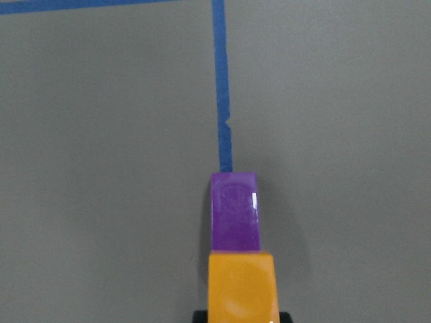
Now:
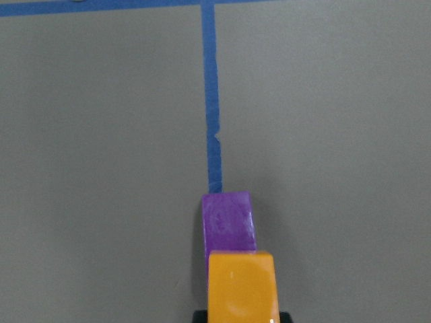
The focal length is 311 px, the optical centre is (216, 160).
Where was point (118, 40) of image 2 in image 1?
[134, 32]
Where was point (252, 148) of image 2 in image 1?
[260, 134]
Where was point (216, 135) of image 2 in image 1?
[226, 122]
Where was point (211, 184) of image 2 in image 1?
[222, 167]
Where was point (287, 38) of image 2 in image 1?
[294, 29]
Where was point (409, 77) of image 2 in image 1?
[411, 65]
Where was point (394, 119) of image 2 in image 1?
[397, 105]
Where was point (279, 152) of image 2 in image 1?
[286, 137]
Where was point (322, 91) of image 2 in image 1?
[328, 79]
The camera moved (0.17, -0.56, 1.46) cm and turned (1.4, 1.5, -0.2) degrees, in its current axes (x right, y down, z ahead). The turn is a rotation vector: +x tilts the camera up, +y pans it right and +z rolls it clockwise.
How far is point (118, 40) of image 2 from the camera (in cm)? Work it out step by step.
Same point in image 1: (134, 32)
Lens distortion: small
With the camera's turn undone = (134, 32) rotated by (-1.4, -1.5, 0.2) degrees = (127, 40)
Disparity in x = 127 − 118 = 9 px, too small to triangulate
Estimated depth ≈ 22.9 cm
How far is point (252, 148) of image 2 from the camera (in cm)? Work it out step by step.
Same point in image 1: (260, 134)
Lens distortion: small
With the camera's turn undone = (260, 134) rotated by (-1.4, -1.5, 0.2) degrees = (252, 142)
Disparity in y = 142 − 148 = -6 px, too small to triangulate
Estimated depth ≈ 22.1 cm
